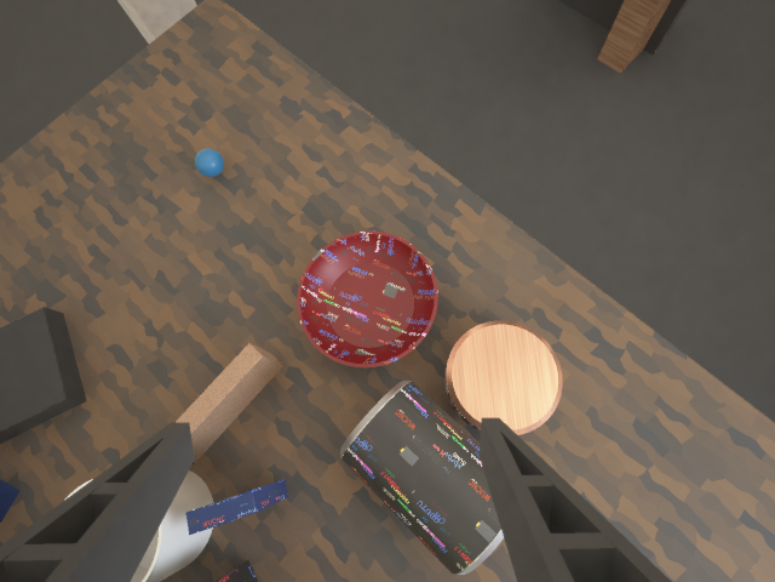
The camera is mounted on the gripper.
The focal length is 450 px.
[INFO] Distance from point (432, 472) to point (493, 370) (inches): 3.6
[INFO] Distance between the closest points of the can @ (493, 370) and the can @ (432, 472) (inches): 0.3
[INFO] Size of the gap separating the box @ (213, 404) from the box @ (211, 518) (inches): 1.6
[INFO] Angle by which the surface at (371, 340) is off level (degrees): 0
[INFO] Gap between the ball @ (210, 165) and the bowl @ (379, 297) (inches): 5.6
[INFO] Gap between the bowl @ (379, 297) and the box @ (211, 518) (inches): 3.9
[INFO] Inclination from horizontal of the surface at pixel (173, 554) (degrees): 89
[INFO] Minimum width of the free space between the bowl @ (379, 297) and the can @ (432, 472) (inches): 0.7
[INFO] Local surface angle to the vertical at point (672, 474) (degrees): 90
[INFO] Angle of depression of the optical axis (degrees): 72
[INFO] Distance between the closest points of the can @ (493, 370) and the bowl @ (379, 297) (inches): 0.9
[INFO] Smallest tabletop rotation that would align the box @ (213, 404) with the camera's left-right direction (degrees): 49
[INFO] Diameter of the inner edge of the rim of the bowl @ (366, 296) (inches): 4.3
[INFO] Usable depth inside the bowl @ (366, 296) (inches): 0.9
